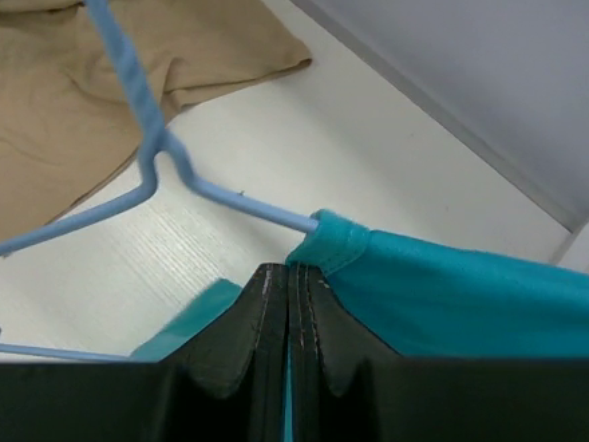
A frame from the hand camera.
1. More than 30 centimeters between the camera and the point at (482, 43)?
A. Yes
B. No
A.
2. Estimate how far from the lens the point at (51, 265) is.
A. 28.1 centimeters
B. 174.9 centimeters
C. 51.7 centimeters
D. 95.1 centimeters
C.
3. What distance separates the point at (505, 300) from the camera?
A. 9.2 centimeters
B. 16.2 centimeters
B.
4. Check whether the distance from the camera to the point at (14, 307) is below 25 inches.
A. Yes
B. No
A.
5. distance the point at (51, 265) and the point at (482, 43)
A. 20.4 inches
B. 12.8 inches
A.
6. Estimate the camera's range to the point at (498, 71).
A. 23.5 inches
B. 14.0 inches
A.
